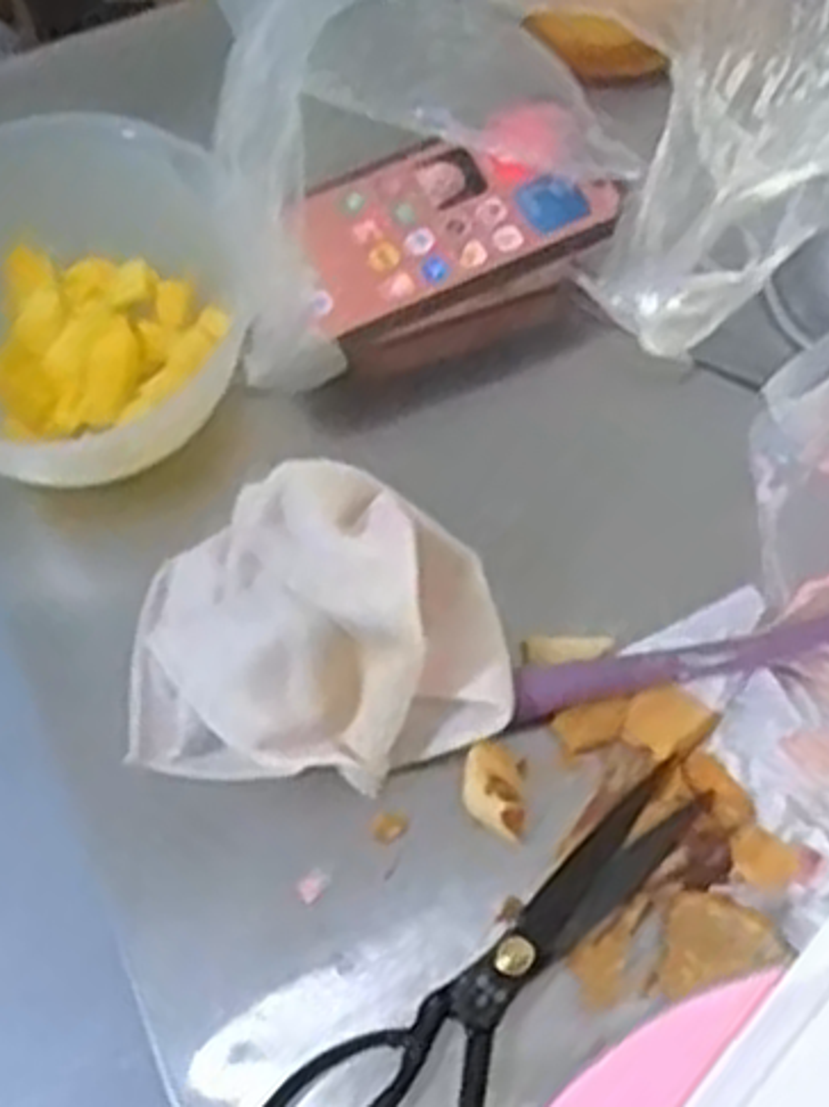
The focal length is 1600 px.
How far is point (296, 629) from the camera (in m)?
0.592
